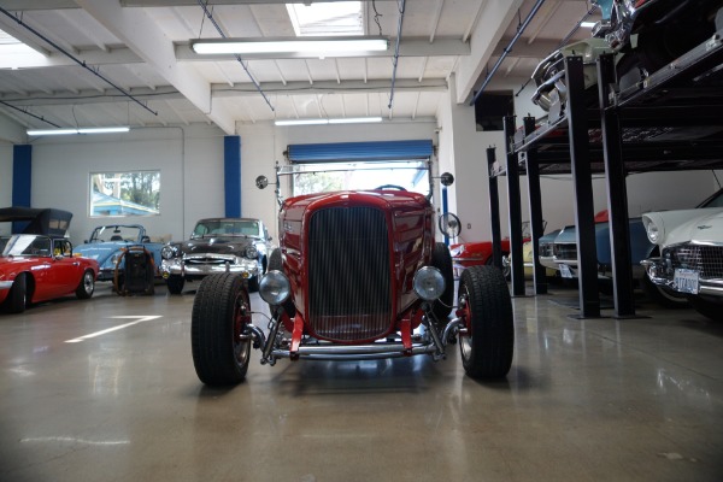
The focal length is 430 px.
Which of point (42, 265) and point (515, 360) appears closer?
point (515, 360)

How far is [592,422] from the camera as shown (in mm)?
1864

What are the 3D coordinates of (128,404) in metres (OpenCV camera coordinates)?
(-1.23, 0.86, 2.26)

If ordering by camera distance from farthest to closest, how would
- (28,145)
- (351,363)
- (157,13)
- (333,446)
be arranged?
(28,145), (157,13), (351,363), (333,446)

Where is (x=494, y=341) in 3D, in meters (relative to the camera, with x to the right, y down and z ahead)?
(0.72, 0.54, 2.32)

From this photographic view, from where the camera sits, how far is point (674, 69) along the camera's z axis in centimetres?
329

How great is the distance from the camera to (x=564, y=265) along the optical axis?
5.43m

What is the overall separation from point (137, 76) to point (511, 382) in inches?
450

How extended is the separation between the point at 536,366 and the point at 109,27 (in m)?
8.11

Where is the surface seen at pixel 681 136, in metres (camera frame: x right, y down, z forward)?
(4.26, -1.39, 5.71)

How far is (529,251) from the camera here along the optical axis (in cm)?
742

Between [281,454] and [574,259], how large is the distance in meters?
4.74

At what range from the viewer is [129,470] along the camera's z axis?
61.2 inches

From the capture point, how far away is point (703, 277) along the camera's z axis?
10.5 ft

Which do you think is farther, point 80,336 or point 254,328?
point 80,336

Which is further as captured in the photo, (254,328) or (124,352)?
(124,352)

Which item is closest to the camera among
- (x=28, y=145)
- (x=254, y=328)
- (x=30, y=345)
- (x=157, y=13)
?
(x=254, y=328)

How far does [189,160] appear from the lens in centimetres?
1390

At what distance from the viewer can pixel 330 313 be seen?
246cm

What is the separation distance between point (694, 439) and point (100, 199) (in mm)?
16112

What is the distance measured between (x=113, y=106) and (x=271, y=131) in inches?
181

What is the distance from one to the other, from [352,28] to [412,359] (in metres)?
7.75

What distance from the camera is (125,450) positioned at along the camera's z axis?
5.65 feet
